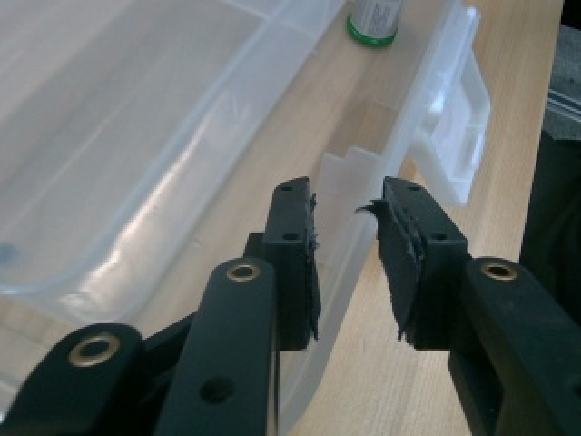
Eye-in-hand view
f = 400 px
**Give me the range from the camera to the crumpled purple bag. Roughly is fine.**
Not in this picture.

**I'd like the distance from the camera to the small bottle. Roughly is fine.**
Around 27 centimetres.

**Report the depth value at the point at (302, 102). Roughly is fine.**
Around 26 centimetres.

